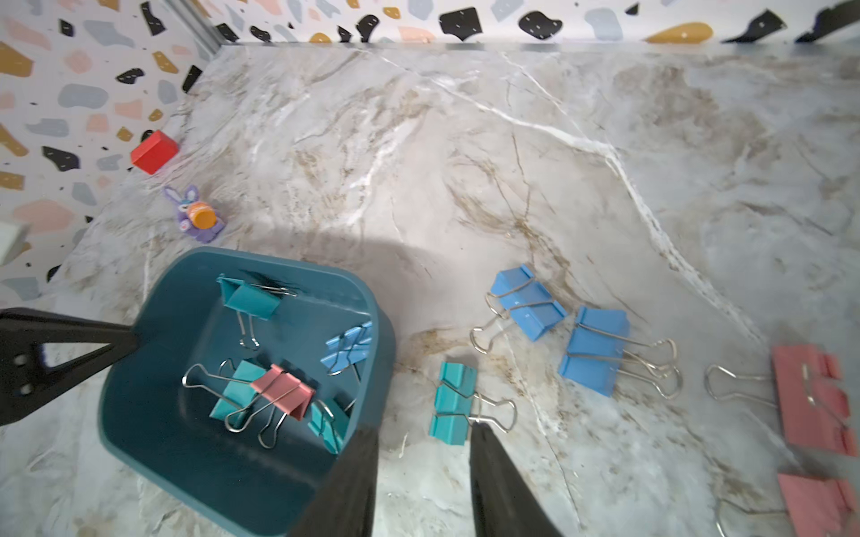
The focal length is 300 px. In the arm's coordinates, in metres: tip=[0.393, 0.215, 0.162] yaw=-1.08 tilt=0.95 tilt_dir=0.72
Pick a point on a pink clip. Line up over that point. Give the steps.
Pink clip: at (276, 383)
Where the gripper would land: (486, 430)
Offset right in the image: about -0.178 m
Offset up in the image: about 0.033 m
Image right, in the arm's axes = (cos(yaw), sin(yaw)) = (cos(-1.08), sin(-1.08)) = (0.471, -0.882)
Image up, in the arm's axes = (-sin(yaw), cos(yaw)) = (0.882, 0.471)
Move = offset right * image right + offset up * image up = -0.178 * (0.471, -0.882) + 0.033 * (0.882, 0.471) = (-0.055, 0.173) m
New position = tip + move = (0.393, 0.215) + (-0.055, 0.173) = (0.338, 0.388) m
Distance to move = sqrt((-0.055)^2 + 0.173^2) = 0.182 m
Lined up already (within 0.02 m)? 0.182 >= 0.02, so no
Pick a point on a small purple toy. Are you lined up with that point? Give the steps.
Small purple toy: at (201, 222)
Where the gripper would land: (486, 430)
Offset right in the image: about -0.313 m
Offset up in the image: about 0.203 m
Image right, in the arm's axes = (cos(yaw), sin(yaw)) = (cos(-1.08), sin(-1.08)) = (0.471, -0.882)
Image up, in the arm's axes = (-sin(yaw), cos(yaw)) = (0.882, 0.471)
Move = offset right * image right + offset up * image up = -0.313 * (0.471, -0.882) + 0.203 * (0.882, 0.471) = (0.032, 0.372) m
New position = tip + move = (0.393, 0.215) + (0.032, 0.372) = (0.425, 0.587) m
Distance to move = sqrt(0.032^2 + 0.372^2) = 0.373 m
Lined up (within 0.02 m)? 0.373 >= 0.02, so no
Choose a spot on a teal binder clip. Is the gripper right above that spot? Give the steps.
Teal binder clip: at (246, 297)
Where the gripper would land: (486, 430)
Offset right in the image: about -0.205 m
Offset up in the image: about 0.100 m
Image right, in the arm's axes = (cos(yaw), sin(yaw)) = (cos(-1.08), sin(-1.08)) = (0.471, -0.882)
Image up, in the arm's axes = (-sin(yaw), cos(yaw)) = (0.882, 0.471)
Move = offset right * image right + offset up * image up = -0.205 * (0.471, -0.882) + 0.100 * (0.882, 0.471) = (-0.008, 0.228) m
New position = tip + move = (0.393, 0.215) + (-0.008, 0.228) = (0.385, 0.443) m
Distance to move = sqrt((-0.008)^2 + 0.228^2) = 0.228 m
Lined up (within 0.02 m)? 0.228 >= 0.02, so no
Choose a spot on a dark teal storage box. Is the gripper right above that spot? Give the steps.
Dark teal storage box: at (252, 487)
Where the gripper would land: (486, 430)
Offset right in the image: about -0.171 m
Offset up in the image: about -0.037 m
Image right, in the arm's axes = (cos(yaw), sin(yaw)) = (cos(-1.08), sin(-1.08)) = (0.471, -0.882)
Image up, in the arm's axes = (-sin(yaw), cos(yaw)) = (0.882, 0.471)
Move = offset right * image right + offset up * image up = -0.171 * (0.471, -0.882) + (-0.037) * (0.882, 0.471) = (-0.113, 0.133) m
New position = tip + move = (0.393, 0.215) + (-0.113, 0.133) = (0.280, 0.348) m
Distance to move = sqrt((-0.113)^2 + 0.133^2) = 0.175 m
Lined up (within 0.02 m)? 0.175 >= 0.02, so no
